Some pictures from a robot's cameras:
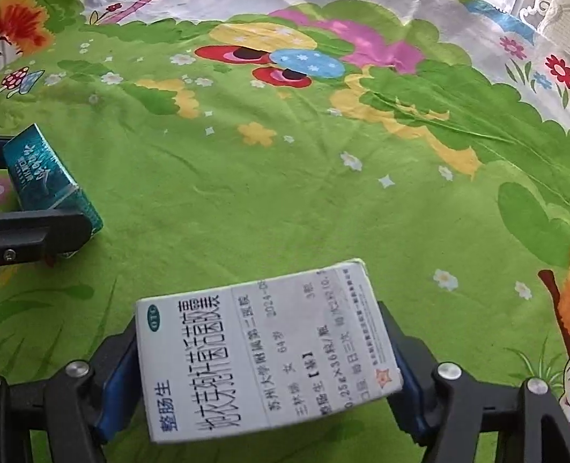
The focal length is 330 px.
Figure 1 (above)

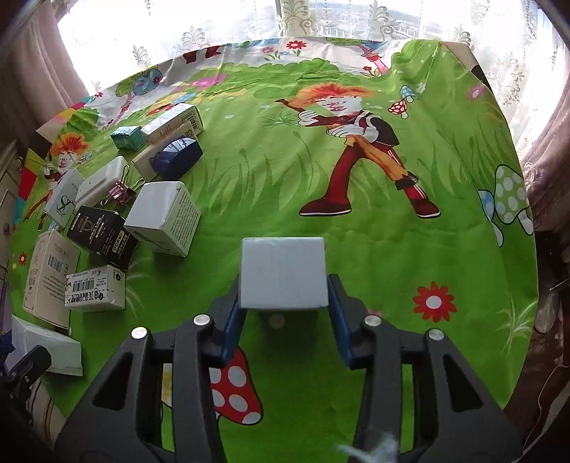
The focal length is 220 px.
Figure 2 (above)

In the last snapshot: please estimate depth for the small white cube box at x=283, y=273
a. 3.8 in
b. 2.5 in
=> a. 3.8 in
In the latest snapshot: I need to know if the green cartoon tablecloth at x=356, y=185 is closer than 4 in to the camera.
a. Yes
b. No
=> b. No
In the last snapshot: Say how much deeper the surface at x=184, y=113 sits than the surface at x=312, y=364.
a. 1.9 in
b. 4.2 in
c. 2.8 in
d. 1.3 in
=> b. 4.2 in
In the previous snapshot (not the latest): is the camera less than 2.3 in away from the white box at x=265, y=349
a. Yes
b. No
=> b. No
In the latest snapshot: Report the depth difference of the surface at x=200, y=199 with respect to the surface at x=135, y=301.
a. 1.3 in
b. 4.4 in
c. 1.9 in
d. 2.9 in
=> c. 1.9 in
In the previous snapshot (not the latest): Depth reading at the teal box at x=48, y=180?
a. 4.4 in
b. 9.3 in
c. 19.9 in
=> a. 4.4 in
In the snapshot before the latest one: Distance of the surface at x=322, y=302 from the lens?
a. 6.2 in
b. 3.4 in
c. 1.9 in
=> b. 3.4 in
